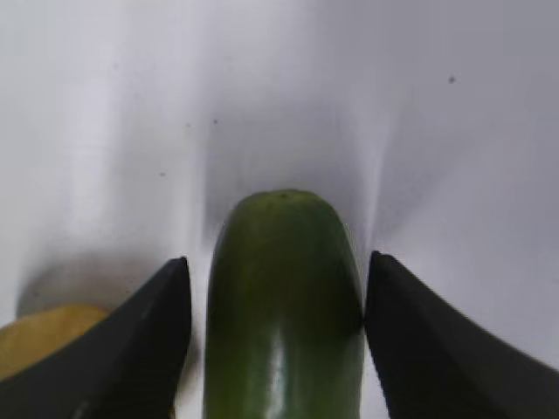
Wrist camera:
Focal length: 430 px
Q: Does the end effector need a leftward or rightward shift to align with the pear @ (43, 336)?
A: Left.
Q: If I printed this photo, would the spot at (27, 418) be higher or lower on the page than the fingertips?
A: Lower.
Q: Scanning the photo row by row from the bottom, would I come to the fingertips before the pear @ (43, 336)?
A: No.
